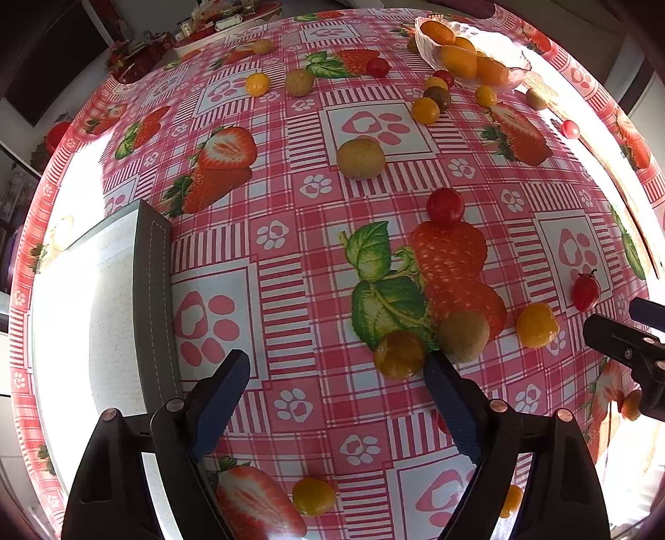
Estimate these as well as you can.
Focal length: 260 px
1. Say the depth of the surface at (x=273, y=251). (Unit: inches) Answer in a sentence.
The surface at (x=273, y=251) has a depth from the camera of 6 inches.
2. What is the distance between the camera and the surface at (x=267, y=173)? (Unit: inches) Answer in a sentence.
Looking through the camera, the surface at (x=267, y=173) is about 6 inches away.
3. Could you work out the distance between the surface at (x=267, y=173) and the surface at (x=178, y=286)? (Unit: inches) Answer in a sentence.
Measured in 3D, the distance from the surface at (x=267, y=173) to the surface at (x=178, y=286) is 4 inches.
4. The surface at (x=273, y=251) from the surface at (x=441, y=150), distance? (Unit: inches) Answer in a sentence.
The straight-line distance between the surface at (x=273, y=251) and the surface at (x=441, y=150) is 5 inches.
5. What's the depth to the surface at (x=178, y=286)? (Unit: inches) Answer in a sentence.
The surface at (x=178, y=286) lies at roughly 6 inches from the camera.
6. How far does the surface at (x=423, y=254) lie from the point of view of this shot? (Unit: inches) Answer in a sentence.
As far as I can tell, the surface at (x=423, y=254) is 5 inches from the camera.
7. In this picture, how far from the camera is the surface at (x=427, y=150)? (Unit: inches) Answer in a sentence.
As far as I can tell, the surface at (x=427, y=150) is 6 inches from the camera.
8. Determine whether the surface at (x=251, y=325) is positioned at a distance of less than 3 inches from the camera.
No.
